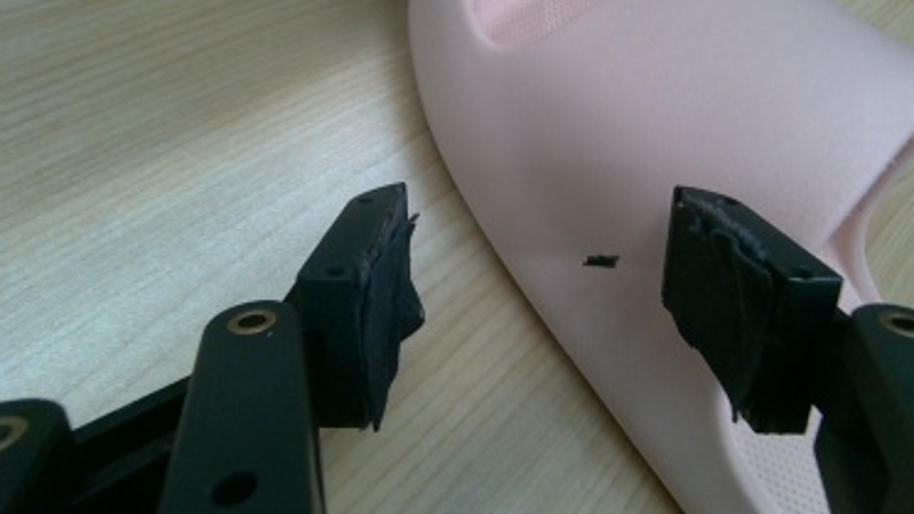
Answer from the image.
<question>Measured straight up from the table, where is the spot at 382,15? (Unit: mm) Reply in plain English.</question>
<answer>Its height is 0 mm.</answer>
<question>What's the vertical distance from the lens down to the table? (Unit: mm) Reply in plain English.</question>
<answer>The camera is at 142 mm.</answer>
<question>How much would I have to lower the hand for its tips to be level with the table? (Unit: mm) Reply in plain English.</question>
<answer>The tips are 41 mm up.</answer>
